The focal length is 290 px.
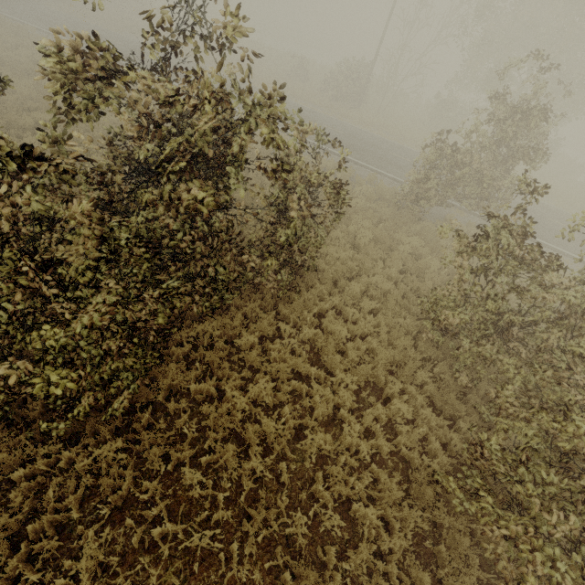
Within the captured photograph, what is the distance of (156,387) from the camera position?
534cm

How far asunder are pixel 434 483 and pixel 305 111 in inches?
943

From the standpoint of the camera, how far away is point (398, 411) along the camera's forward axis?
6.25 m

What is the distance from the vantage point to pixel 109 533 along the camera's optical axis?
4.16m

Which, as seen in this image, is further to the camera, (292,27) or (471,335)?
(292,27)

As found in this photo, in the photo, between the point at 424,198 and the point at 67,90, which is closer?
the point at 67,90

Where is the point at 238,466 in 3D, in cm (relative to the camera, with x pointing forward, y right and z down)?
(509, -95, 303)

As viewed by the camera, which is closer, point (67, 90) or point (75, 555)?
point (67, 90)

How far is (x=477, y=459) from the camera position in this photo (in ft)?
15.2

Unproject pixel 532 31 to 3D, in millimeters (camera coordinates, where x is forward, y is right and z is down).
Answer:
(21609, 17726, -19280)

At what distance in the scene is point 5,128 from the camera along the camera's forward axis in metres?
10.7

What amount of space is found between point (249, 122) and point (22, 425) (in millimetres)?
5892

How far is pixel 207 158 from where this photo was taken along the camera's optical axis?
403cm

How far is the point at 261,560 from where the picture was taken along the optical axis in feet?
14.1

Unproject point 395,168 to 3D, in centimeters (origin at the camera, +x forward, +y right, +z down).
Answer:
(1722, 605, -729)

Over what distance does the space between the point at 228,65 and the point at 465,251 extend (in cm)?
641

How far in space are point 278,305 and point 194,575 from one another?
537 centimetres

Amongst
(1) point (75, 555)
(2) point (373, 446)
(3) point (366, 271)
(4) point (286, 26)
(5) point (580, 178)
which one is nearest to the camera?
(1) point (75, 555)

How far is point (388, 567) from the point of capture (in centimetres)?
440

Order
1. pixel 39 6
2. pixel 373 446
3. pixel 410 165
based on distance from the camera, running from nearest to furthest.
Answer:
pixel 373 446
pixel 410 165
pixel 39 6

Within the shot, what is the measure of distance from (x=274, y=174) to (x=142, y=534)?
5.50m

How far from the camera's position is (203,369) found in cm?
616

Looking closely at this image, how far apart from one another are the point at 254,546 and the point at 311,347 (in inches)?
155
